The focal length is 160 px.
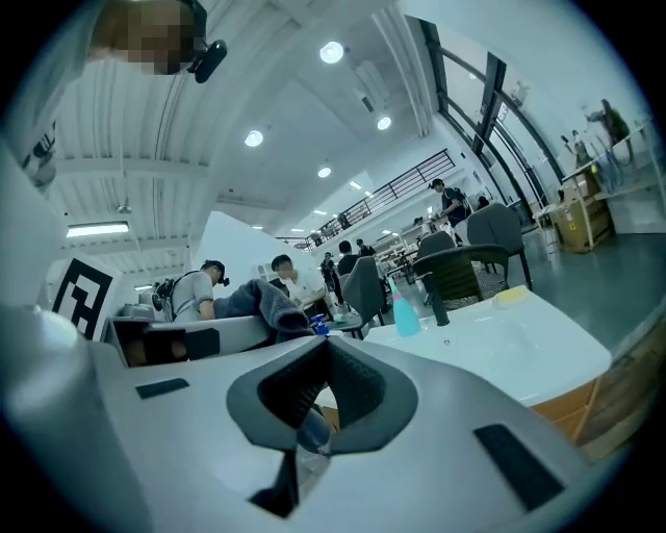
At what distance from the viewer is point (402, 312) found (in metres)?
0.502

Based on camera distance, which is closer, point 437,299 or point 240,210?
point 437,299

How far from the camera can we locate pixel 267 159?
4.147 metres

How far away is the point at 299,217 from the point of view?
6.512m

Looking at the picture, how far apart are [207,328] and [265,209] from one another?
254.20 inches

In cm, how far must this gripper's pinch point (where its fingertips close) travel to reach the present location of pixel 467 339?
42.3

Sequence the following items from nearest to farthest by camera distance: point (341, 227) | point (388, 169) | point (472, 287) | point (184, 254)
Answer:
point (472, 287)
point (184, 254)
point (388, 169)
point (341, 227)

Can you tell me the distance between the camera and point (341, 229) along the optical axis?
647.0cm

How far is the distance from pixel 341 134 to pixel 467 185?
4.202 meters

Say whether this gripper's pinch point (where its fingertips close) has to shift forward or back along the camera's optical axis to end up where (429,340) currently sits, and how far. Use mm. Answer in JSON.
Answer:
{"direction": "forward", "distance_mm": 279}

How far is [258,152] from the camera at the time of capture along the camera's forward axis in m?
3.815

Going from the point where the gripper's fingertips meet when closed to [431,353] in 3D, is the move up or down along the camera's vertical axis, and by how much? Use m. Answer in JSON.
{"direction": "down", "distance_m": 0.180}

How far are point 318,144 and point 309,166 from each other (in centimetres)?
88.7

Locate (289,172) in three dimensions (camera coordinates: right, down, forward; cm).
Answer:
(-142.4, -310.9, 490.6)

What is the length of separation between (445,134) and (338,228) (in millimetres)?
5193

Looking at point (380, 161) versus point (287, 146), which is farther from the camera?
point (380, 161)

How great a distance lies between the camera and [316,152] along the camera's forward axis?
4458mm

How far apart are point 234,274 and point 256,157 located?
3.482 meters

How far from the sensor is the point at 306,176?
5.301 metres

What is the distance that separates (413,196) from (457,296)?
5332 mm

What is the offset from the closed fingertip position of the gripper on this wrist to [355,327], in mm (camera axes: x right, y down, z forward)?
(162, 364, 850)

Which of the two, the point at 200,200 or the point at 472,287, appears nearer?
the point at 472,287

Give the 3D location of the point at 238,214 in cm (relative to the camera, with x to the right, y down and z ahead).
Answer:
(-323.4, -166.1, 493.5)

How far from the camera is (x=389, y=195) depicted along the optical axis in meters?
5.309

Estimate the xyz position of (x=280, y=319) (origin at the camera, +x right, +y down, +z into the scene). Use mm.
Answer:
(-37, 42, 108)

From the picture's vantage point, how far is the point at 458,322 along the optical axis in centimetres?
39.0

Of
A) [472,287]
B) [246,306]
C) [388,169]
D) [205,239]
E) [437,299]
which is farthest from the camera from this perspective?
[388,169]
